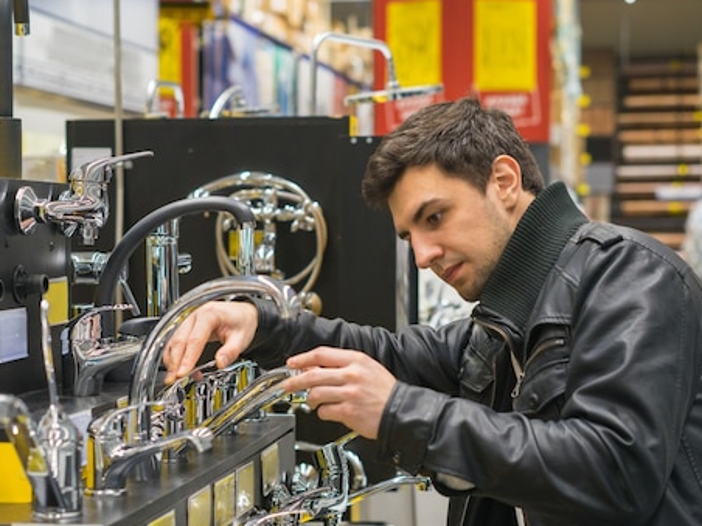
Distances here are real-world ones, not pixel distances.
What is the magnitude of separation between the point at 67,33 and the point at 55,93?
218 mm

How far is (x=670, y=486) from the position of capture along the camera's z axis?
170 centimetres

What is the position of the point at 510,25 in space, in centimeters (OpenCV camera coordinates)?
(100, -149, 823)

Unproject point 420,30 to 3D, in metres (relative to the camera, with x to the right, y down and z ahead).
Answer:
(0.44, -1.49, 8.36)

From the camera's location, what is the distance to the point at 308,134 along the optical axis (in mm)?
3156

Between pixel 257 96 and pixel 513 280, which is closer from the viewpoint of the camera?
pixel 513 280

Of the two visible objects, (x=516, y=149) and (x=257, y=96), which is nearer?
(x=516, y=149)

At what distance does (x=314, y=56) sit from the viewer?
12.1ft

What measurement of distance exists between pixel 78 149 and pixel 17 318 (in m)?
1.58

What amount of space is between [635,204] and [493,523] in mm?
16867

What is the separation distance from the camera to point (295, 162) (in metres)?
3.16

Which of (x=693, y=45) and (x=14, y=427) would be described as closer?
(x=14, y=427)

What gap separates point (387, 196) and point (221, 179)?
1.20 meters

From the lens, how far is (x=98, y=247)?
3060 millimetres

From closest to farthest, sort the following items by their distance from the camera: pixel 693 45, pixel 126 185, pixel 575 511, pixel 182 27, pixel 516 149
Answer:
pixel 575 511 < pixel 516 149 < pixel 126 185 < pixel 182 27 < pixel 693 45

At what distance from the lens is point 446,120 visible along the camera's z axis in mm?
1858

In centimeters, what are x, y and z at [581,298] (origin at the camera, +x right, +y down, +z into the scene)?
(30, 5, 173)

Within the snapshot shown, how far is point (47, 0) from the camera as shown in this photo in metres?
4.12

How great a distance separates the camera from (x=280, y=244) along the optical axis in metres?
3.18

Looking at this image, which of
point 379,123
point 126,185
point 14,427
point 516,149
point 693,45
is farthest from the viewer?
point 693,45

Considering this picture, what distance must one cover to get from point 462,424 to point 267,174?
64.1 inches

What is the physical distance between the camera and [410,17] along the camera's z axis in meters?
8.41

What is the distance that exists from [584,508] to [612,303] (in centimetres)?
26
